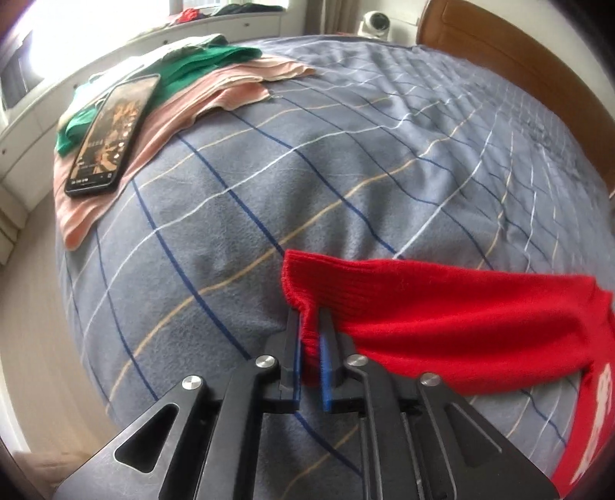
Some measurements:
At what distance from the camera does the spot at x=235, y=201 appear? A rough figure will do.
approx. 129 mm
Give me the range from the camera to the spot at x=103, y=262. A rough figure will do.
approx. 109 mm
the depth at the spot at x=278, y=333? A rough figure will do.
approx. 90 mm
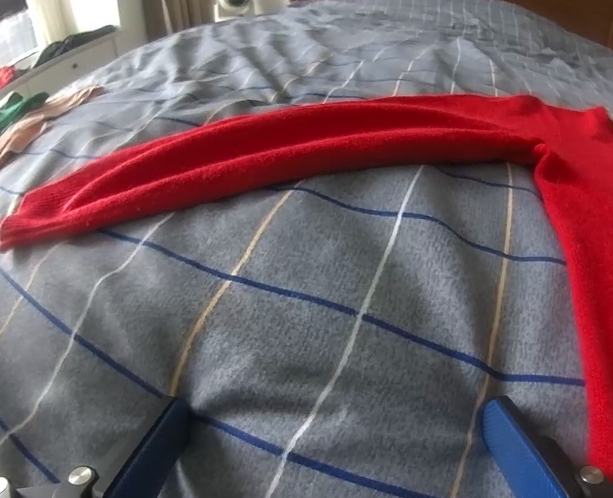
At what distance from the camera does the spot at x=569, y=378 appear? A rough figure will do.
approx. 82 mm
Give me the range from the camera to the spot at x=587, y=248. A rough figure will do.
approx. 111 mm
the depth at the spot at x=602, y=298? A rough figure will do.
approx. 94 mm
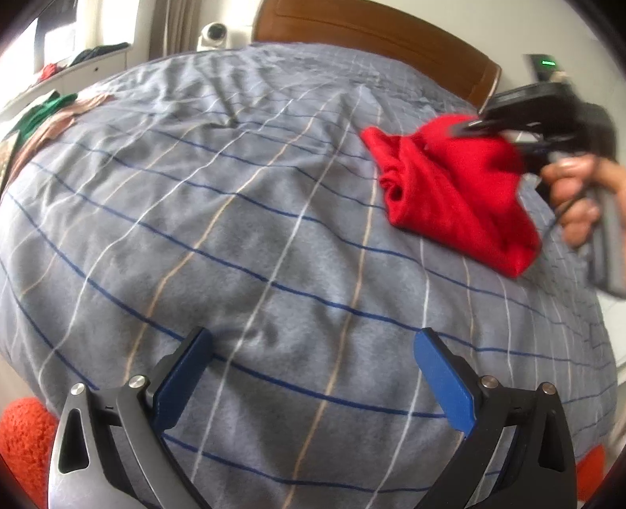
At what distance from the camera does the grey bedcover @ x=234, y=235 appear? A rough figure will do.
approx. 139 mm
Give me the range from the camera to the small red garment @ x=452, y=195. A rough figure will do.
approx. 200 mm
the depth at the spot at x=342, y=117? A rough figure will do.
approx. 321 mm
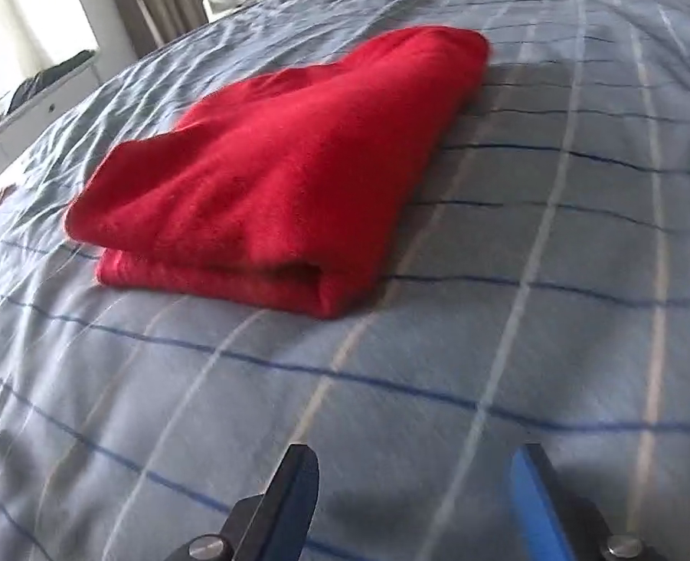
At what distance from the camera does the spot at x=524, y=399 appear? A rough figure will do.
approx. 123 mm
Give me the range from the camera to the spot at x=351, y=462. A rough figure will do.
approx. 126 mm
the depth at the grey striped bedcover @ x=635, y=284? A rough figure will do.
approx. 140 mm
